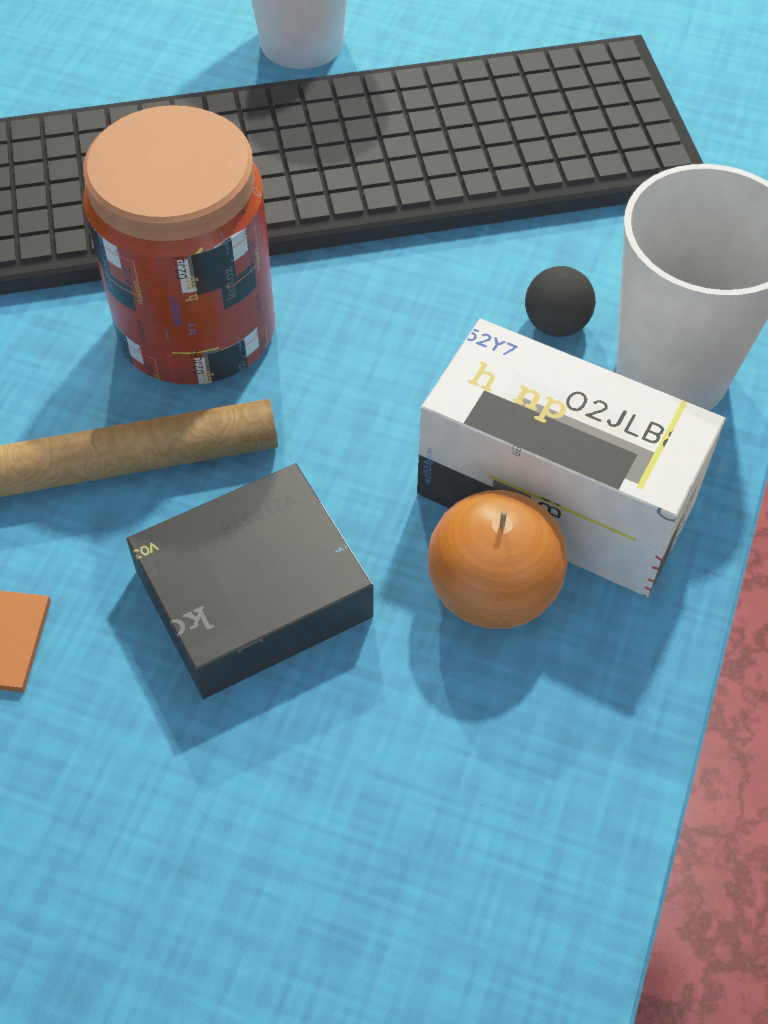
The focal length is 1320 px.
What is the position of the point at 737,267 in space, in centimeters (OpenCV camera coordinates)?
(17.5, -12.1, 65.2)

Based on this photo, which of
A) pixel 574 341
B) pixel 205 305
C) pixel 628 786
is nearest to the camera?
pixel 628 786

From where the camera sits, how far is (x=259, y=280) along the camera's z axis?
0.648m

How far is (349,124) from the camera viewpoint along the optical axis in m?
0.767

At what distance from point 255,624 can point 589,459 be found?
0.162 meters

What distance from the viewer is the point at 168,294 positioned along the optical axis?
2.034 feet

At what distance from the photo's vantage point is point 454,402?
1.934ft

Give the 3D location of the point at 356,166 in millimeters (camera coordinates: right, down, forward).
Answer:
(-16, -197, 753)

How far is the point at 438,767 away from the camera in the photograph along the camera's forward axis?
57.1 cm

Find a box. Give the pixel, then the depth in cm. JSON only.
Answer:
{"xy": [568, 449], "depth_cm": 57.6}

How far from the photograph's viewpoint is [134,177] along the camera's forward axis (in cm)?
59.9

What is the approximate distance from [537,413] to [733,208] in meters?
0.150

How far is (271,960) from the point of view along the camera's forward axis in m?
0.526

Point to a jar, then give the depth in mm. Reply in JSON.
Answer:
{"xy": [181, 243], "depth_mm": 598}

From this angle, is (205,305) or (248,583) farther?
(205,305)

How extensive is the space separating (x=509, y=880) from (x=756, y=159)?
46.0 centimetres

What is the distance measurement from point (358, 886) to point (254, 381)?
0.885 feet

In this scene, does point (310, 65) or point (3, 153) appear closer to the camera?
point (3, 153)

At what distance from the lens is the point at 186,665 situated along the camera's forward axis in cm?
59.0
